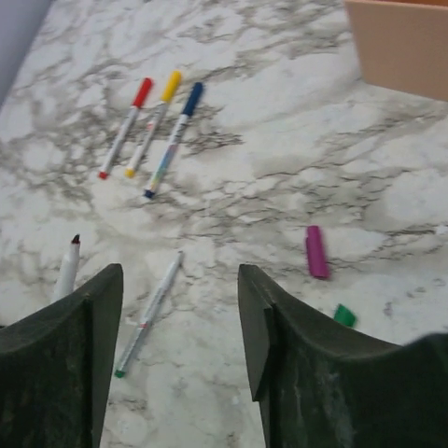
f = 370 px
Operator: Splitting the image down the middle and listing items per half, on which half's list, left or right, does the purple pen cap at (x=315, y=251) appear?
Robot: Right
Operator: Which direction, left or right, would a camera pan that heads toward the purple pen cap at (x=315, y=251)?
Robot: Right
